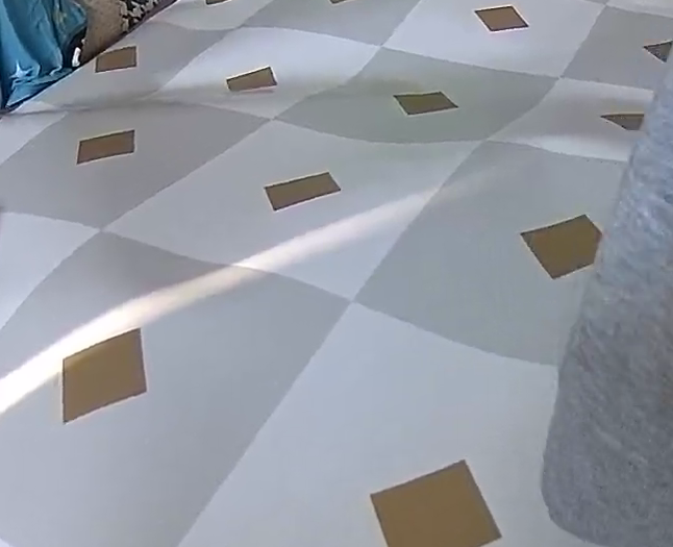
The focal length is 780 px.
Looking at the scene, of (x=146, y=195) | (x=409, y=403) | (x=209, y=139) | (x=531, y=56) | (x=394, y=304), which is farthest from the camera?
(x=531, y=56)

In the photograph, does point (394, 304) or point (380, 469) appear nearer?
point (380, 469)

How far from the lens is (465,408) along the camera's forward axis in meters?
0.339

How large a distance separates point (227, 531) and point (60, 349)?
0.146 metres

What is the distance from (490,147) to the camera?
50.9 cm

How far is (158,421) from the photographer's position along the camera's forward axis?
343 mm

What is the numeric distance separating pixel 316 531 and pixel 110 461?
0.330 feet

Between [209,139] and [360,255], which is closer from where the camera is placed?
[360,255]

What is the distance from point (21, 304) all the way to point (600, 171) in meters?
0.358

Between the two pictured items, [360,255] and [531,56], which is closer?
[360,255]

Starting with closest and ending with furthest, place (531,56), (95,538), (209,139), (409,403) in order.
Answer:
(95,538) < (409,403) < (209,139) < (531,56)

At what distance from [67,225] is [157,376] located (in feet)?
0.550

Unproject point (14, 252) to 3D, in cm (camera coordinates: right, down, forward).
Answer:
(-20.5, -1.8, 46.4)

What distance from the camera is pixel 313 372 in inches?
14.19

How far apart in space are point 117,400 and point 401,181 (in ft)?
0.737

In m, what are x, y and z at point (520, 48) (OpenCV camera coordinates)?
(0.169, -0.220, 0.711)

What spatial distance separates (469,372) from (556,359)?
42 millimetres

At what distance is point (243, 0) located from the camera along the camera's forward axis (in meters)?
0.870

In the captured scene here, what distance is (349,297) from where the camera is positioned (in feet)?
1.300

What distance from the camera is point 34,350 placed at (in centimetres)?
38.8

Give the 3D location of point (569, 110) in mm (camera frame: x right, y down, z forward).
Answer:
(180, -133, 590)

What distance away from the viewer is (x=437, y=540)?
29.0 centimetres

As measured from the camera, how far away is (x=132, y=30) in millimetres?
844
